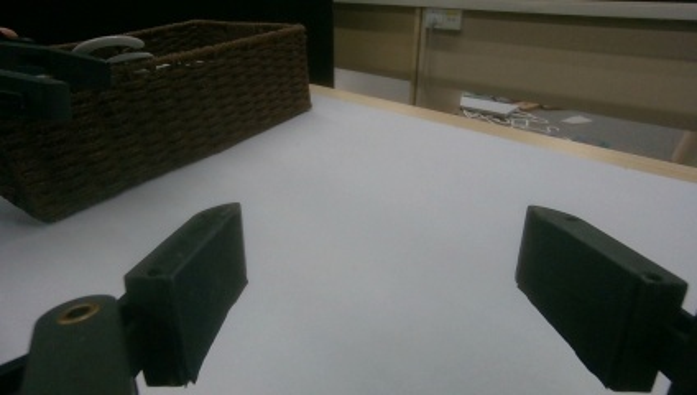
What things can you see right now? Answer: I can see a brown woven basket with a few items in it, a white tabletop, dark gripper fingers, a beige wall with a socket-like fixture, and white cables on the floor.
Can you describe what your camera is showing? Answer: Two dark gripper fingers are spread open above a white tabletop, with a brown woven basket on the left and a beige wall and some clutter on the floor in the background.
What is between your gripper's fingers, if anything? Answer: Nothing, the gripper is open and empty.
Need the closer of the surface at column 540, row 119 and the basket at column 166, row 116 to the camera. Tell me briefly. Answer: Should be the basket at column 166, row 116.
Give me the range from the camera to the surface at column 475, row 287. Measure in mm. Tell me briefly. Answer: Its depth is about 254 mm.
